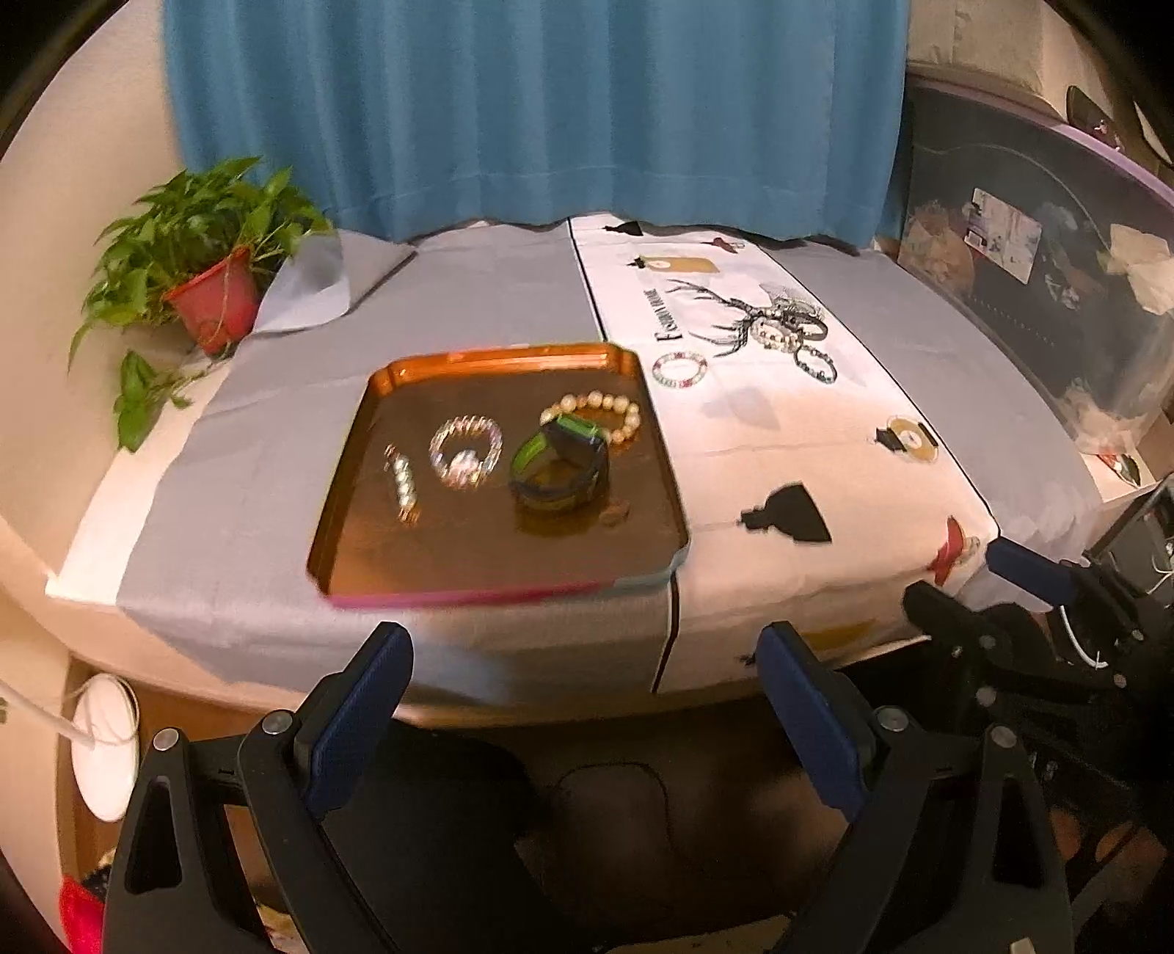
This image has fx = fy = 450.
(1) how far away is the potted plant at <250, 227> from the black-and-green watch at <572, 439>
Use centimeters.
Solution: 49
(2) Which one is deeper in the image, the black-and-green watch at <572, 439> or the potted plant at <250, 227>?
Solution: potted plant
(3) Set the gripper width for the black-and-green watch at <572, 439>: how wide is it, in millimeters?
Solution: 72
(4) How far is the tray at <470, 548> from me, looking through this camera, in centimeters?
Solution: 29
